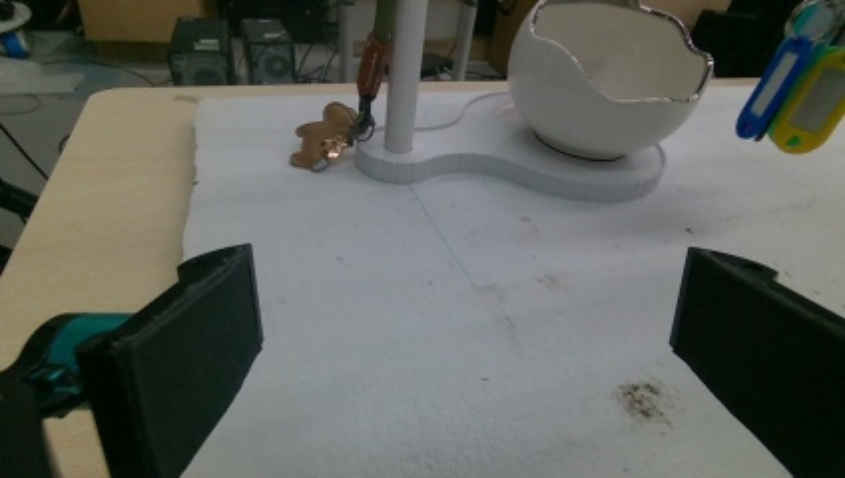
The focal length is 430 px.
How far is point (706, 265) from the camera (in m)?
0.08
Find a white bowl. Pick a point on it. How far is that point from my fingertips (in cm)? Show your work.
Where the fingertips would meet: at (459, 267), depth ≈ 11.4 cm
White bowl: at (608, 70), depth ≈ 36.1 cm
Forward = object depth − fingertip depth = 36.1 − 11.4 = 24.7 cm
Right of the fingertips ≈ 14.7 cm
Down from the fingertips ≈ -14.9 cm
Total distance = √(forward² + right² + down²) = √(24.7² + 14.7² + (-14.9)²) = 32.4 cm
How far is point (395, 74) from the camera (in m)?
0.27
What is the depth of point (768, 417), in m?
0.07
